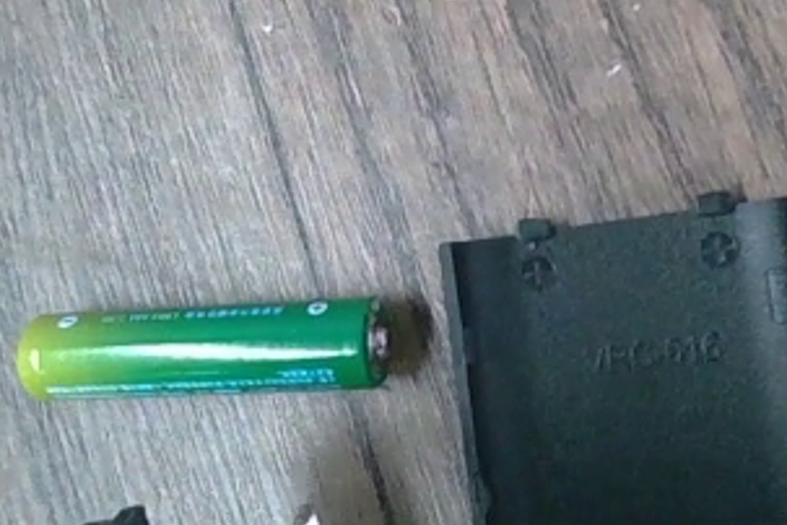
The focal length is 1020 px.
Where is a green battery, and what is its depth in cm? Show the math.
Pixel: (302, 346)
Edges: (18, 354), (387, 343)
Size in the image = √((387 − 18)² + (354 − 343)²) = 369 px
True size ≈ 4.3 cm
Depth = focal length × true size ÷ size in the image = 1020 × 4.3 ÷ 369 = 11.9 cm
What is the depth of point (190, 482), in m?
0.123
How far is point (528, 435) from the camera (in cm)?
11.0
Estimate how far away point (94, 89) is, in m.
0.128
